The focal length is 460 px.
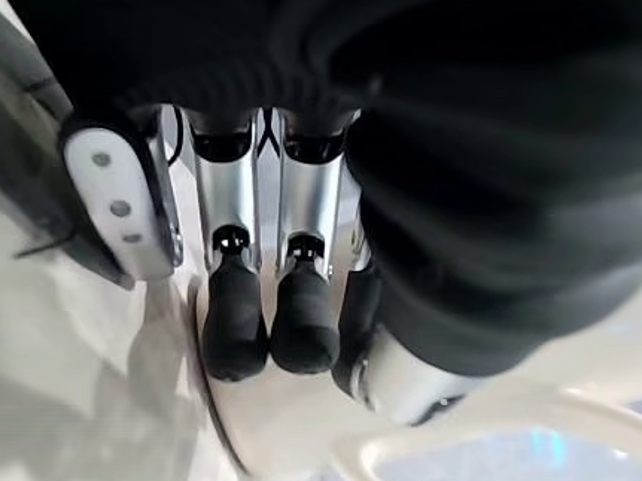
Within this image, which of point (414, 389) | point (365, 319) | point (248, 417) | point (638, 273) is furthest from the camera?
point (248, 417)

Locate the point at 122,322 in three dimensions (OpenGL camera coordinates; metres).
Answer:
(-0.058, -0.024, -0.130)

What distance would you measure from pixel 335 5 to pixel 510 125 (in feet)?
0.081

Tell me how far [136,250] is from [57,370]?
3.4 cm

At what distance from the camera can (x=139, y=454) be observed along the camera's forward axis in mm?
109

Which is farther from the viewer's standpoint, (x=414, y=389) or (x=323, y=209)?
(x=323, y=209)

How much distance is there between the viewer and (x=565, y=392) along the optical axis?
16.3 centimetres

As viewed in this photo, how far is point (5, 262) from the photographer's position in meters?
0.092

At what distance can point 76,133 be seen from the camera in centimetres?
8.4

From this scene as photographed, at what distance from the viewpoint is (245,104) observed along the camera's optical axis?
0.085m

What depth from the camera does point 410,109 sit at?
6.0 centimetres

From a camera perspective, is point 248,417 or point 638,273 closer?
point 638,273

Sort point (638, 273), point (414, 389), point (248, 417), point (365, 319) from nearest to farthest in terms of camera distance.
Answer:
point (638, 273) → point (414, 389) → point (365, 319) → point (248, 417)

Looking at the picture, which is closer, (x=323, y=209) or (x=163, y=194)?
(x=163, y=194)

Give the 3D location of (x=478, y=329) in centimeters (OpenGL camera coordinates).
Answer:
(2.4, -1.4, -7.2)

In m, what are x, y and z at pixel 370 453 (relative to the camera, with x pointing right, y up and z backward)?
(0.020, -0.087, -0.181)

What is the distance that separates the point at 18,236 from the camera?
0.323 ft

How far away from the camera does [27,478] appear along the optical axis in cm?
7.6

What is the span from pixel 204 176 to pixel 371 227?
0.216ft

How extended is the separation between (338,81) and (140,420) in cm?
10.3

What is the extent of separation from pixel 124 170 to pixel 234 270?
0.052m

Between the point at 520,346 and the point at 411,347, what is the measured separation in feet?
0.063

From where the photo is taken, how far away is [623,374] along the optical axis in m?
0.167
